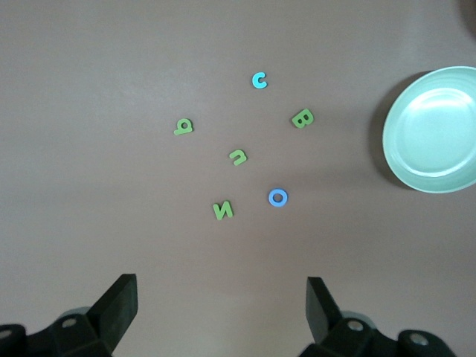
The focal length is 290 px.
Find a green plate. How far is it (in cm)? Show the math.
Position in the image: (430, 123)
Edges: (429, 73), (429, 192)
Apparent span = 192 - 73 = 119 px
Actual span ≈ 19.0 cm
Distance = focal length × actual span / apparent span = 290 × 19.0 / 119 = 46.3 cm
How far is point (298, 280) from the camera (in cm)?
55.8
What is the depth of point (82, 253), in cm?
56.7
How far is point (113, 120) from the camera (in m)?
0.499
